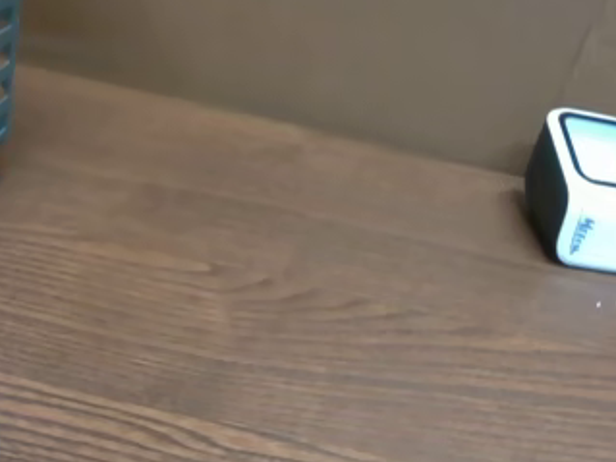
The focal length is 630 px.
camera depth of point (x=78, y=37) ... 24.4 inches.
point (x=416, y=385) z-depth ... 13.7 inches.
point (x=168, y=111) range from camera ... 23.2 inches.
3D dist point (x=78, y=37) to point (x=327, y=261) ... 14.7 inches.
nearer to lens (point (x=466, y=410) / point (x=327, y=261)) ... Point (x=466, y=410).
measured depth of point (x=545, y=366) ... 14.9 inches.
